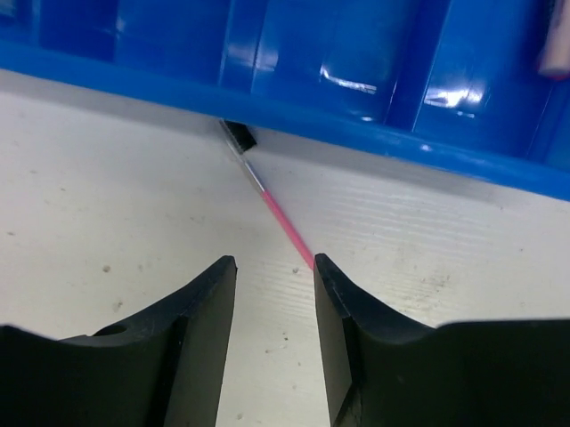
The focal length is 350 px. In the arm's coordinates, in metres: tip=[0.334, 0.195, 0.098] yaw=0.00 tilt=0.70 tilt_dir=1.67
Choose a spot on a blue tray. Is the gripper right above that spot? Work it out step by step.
Blue tray: at (426, 82)
Spot straight below the gripper: (288, 226)
Gap right in the picture ≈ 0.063 m
Gap up in the picture ≈ 0.074 m
Picture right, in the arm's axes = (cos(yaw), sin(yaw)) = (cos(0.00), sin(0.00)) = (1.000, 0.000)
Picture up, in the arm's axes = (-sin(yaw), cos(yaw)) = (0.000, 1.000)
Move = gap right × picture right + gap up × picture up = 0.063 × (1.000, 0.000) + 0.074 × (0.000, 1.000) = (0.063, 0.074) m
New position = tip + move = (0.334, 0.195) + (0.063, 0.074) = (0.397, 0.269) m
Distance to move = √(0.063² + 0.074²) = 0.097 m
Lined up (within 0.02 m)? 0.097 ≥ 0.02, so no
